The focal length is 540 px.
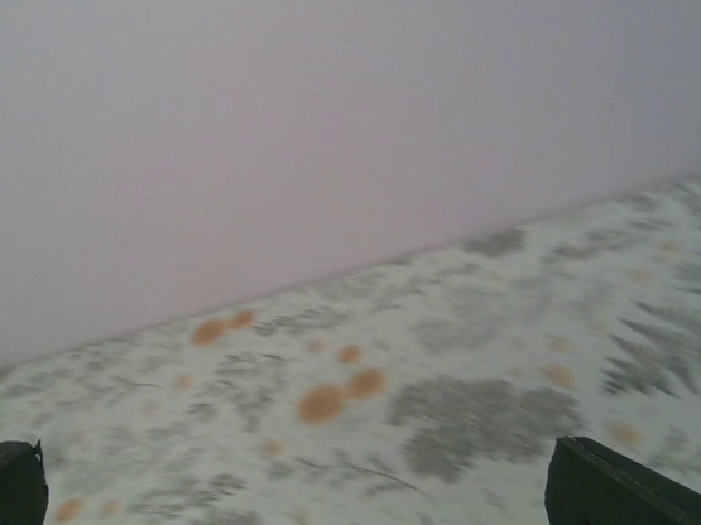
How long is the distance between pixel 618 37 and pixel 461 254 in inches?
8.28

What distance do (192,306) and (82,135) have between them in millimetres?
215

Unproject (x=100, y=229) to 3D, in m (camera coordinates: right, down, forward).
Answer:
(-0.252, -0.034, 0.521)

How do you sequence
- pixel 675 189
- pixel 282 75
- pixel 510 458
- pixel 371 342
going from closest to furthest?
1. pixel 510 458
2. pixel 282 75
3. pixel 371 342
4. pixel 675 189

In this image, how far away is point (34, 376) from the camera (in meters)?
0.599

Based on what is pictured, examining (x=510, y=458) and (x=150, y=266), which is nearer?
(x=510, y=458)

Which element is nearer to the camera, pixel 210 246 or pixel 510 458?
pixel 510 458

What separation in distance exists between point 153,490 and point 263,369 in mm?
138

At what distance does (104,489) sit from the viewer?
432 mm

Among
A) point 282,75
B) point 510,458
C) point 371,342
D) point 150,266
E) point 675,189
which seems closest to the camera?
point 510,458

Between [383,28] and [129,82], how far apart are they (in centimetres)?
21.0

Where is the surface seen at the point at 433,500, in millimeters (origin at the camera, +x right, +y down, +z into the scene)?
(52, 151, 346)

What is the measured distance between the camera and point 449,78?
1.478 feet

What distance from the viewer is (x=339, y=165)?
492 millimetres

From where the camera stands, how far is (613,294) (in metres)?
0.435

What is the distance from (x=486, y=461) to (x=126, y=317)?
0.421 meters

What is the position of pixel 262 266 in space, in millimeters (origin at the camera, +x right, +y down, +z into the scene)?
(-93, 5, 557)

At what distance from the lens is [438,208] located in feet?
1.718

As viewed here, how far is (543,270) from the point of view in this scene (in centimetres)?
47.8

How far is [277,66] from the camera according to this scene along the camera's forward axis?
0.436 m

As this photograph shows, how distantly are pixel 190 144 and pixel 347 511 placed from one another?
0.326m

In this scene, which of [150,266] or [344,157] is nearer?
[344,157]

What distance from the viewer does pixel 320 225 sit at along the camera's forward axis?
1.738 ft
